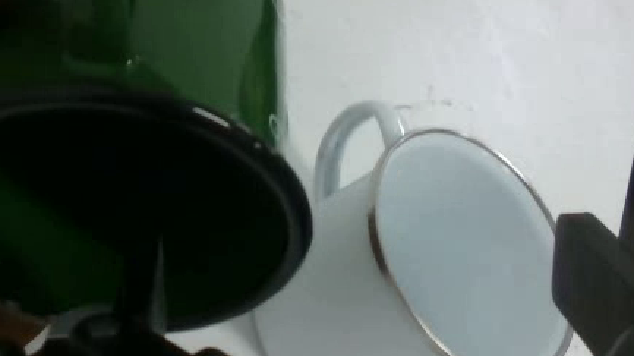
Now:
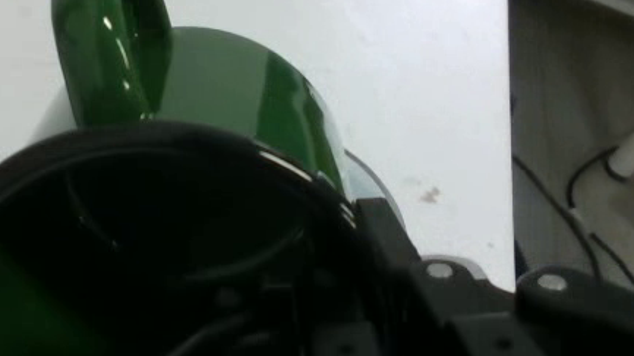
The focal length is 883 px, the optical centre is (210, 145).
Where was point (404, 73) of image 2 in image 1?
[539, 145]
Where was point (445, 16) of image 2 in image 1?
[586, 106]
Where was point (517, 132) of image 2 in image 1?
hidden
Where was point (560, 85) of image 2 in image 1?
hidden
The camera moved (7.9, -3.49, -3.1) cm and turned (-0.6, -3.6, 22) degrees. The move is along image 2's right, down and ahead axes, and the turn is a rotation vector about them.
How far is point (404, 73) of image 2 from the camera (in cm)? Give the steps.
Match in image 1: (539, 145)
Lens distortion: small
With the camera's turn undone = (539, 145) rotated by (0.6, 3.6, -22) degrees = (576, -1)
Parallax in x = 576 - 404 = 172 px
Pixels from centre = 576 - 210 = 366 px
Depth = (focal length * move right - pixels from centre * move ahead) / parallax = (883 * 7.9 - 366 * (-3.1)) / 172 = (6975.7 - (-1134.6)) / 172 = 8110.3 / 172 = 47.2 cm
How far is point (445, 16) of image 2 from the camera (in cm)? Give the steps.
Match in image 1: (586, 106)
Lens distortion: small
With the camera's turn undone = (586, 106) rotated by (0.6, 3.6, -22) degrees = (607, -57)
Parallax in x = 607 - 445 = 162 px
Pixels from centre = 607 - 210 = 397 px
Depth = (focal length * move right - pixels from centre * move ahead) / parallax = (883 * 7.9 - 397 * (-3.1)) / 162 = (6975.7 - (-1230.7)) / 162 = 8206.4 / 162 = 50.7 cm
